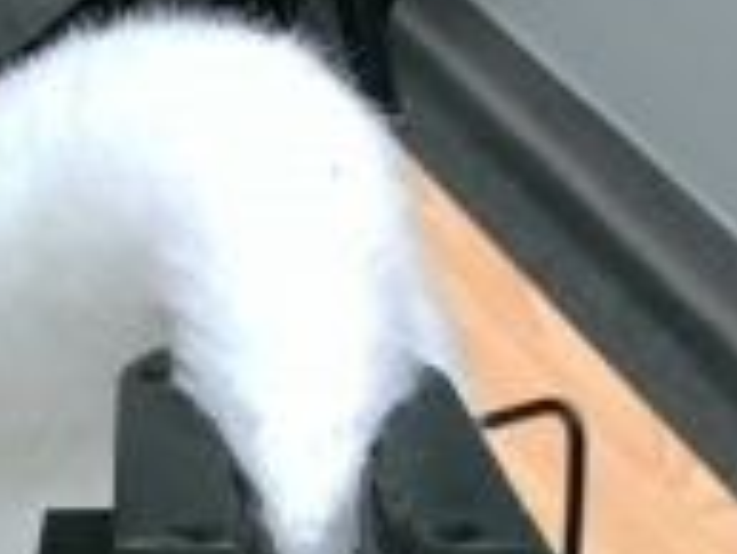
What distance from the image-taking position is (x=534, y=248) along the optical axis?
1.64m

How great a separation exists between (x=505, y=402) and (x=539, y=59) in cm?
127.6

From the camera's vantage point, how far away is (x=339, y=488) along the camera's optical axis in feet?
0.31

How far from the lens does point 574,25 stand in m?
1.67

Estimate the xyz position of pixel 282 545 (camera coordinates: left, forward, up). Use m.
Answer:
(0.006, 0.091, -0.020)

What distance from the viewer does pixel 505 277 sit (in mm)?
552

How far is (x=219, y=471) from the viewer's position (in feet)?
0.29

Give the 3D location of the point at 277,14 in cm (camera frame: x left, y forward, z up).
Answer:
(12.1, 161.5, 33.4)

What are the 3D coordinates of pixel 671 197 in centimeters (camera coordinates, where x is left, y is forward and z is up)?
(-36.4, 161.6, 9.5)

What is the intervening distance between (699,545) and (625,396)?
0.07m

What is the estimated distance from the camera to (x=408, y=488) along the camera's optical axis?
0.286 ft

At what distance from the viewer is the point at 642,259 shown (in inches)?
63.67

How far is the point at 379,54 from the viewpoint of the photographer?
5.024 feet

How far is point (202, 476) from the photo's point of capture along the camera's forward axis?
88 millimetres
